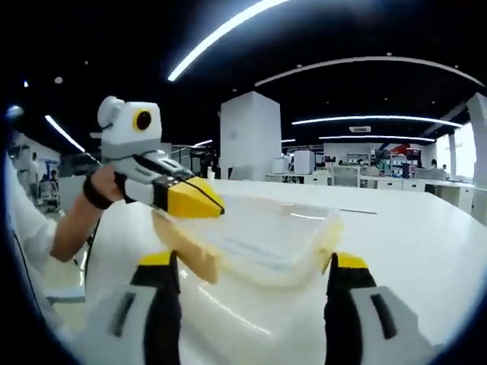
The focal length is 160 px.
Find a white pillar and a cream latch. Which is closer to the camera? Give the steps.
White pillar: pixel (247, 137), depth ≈ 316.1 cm
Cream latch: pixel (189, 250), depth ≈ 9.4 cm
Comparison: 9.4 < 316.1
Closer to the camera: cream latch
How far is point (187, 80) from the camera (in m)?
2.635
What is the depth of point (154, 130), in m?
0.156
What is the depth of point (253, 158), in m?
3.102
